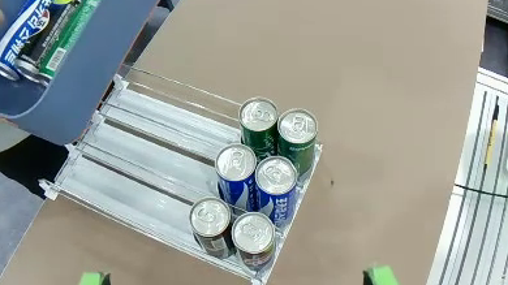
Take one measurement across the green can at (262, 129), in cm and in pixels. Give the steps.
True span ≈ 4.6 cm
Edges: (241, 129), (276, 129)
Apparent span = 276 - 241 = 35 px
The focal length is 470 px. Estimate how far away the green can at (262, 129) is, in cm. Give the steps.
Distance from the camera = focal length * true span / apparent span = 470 * 4.6 / 35 = 61.8 cm
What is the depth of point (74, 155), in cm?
74.6
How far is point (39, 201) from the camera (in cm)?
169.0
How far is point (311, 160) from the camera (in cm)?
65.3
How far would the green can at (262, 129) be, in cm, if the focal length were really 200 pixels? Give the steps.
Distance from the camera = focal length * true span / apparent span = 200 * 4.6 / 35 = 26.3 cm
